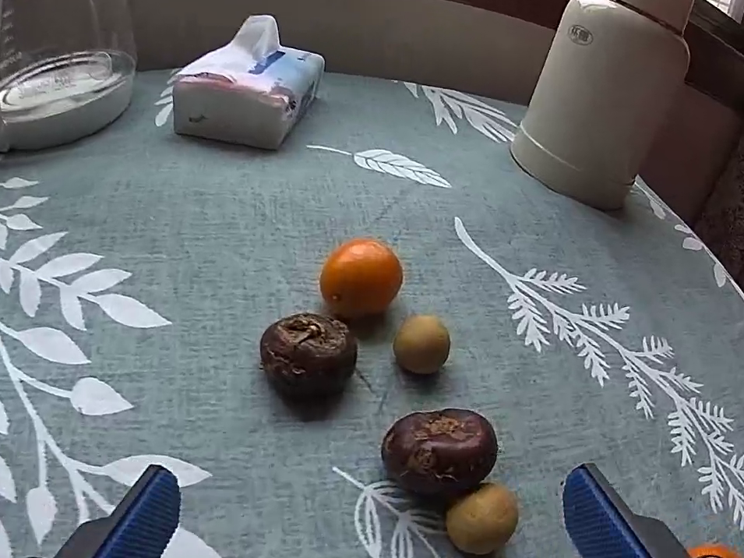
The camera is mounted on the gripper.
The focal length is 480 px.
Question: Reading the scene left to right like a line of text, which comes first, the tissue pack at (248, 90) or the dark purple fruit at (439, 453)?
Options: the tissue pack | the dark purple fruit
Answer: the tissue pack

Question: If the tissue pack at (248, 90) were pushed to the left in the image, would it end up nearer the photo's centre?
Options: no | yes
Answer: no

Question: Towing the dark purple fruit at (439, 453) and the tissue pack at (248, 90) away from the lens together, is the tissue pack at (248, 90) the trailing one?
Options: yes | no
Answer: no

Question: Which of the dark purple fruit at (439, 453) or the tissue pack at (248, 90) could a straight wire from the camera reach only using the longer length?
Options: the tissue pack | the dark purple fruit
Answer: the tissue pack

